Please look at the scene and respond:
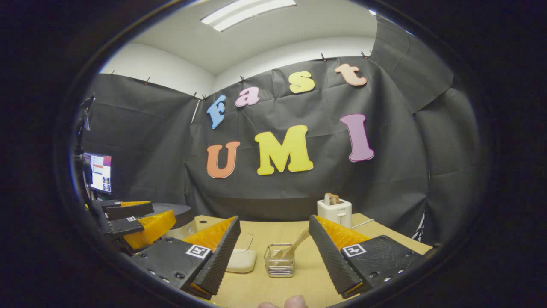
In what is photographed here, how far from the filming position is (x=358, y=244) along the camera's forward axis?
0.07m

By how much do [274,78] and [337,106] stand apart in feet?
2.11

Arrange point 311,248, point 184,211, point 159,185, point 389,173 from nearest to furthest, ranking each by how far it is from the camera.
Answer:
point 184,211 < point 311,248 < point 389,173 < point 159,185

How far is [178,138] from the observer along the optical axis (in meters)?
1.16

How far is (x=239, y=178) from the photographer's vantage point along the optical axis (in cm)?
94.3

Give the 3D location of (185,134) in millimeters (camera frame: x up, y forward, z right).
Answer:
(389, 1240, -904)

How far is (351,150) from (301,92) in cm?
59.7

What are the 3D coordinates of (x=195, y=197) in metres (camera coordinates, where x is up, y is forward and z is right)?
(-0.306, 1.084, -0.669)

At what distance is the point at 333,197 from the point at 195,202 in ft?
3.59

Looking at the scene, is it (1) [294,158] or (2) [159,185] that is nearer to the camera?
(1) [294,158]

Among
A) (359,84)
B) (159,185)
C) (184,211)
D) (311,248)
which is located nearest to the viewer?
(184,211)

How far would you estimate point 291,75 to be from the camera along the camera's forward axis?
944mm

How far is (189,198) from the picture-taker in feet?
3.63

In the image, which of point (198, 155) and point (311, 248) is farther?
point (198, 155)

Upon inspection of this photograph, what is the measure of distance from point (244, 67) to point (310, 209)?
2.69 metres

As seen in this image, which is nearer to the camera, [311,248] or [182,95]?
[311,248]

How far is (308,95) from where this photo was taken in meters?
0.84

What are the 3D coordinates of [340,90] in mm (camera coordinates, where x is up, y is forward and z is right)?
(597, 753, 476)

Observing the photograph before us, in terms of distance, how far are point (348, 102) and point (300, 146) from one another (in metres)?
0.48

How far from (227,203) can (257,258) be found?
2.045ft

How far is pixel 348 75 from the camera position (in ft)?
2.43

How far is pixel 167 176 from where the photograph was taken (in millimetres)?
1019

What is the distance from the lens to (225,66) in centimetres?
207.9
